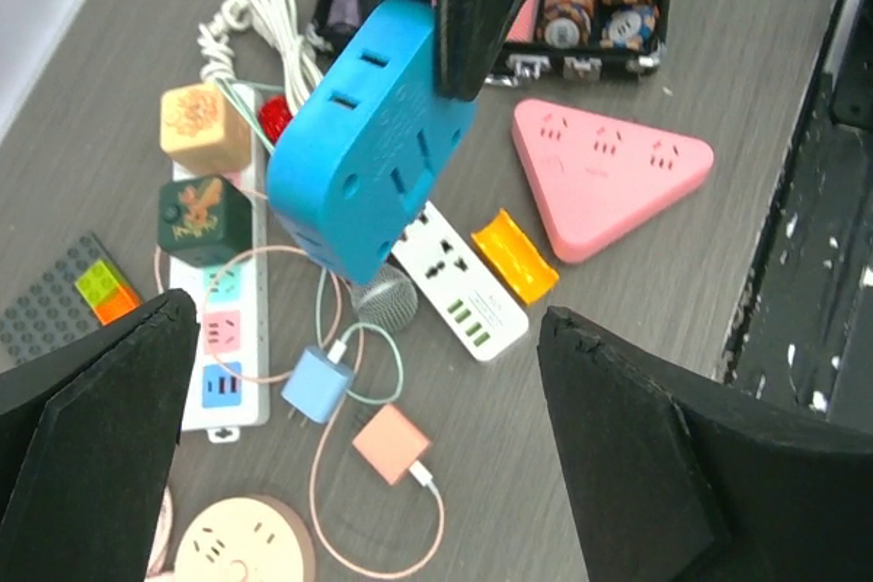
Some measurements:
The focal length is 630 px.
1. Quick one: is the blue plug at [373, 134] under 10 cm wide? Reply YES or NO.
YES
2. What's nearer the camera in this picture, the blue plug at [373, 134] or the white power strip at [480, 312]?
That's the blue plug.
